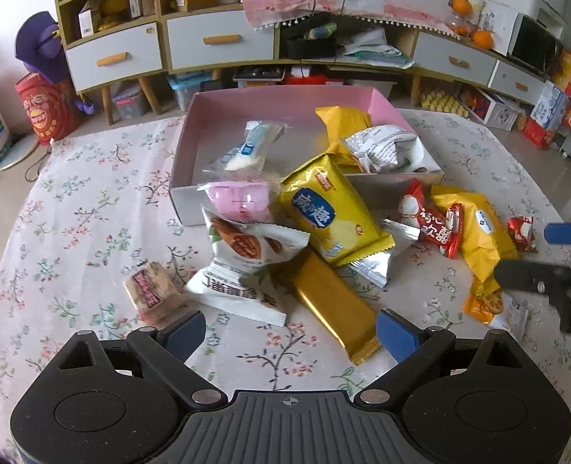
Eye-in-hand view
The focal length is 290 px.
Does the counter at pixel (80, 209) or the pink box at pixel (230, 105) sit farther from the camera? the pink box
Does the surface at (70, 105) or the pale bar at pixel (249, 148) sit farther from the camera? the surface at (70, 105)
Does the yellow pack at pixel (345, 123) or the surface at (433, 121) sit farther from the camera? the surface at (433, 121)
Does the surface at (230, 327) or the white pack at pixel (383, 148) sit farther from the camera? the white pack at pixel (383, 148)
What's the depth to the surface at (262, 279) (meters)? approx. 0.190 m
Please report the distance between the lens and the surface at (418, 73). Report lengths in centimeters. approx. 95.4 cm
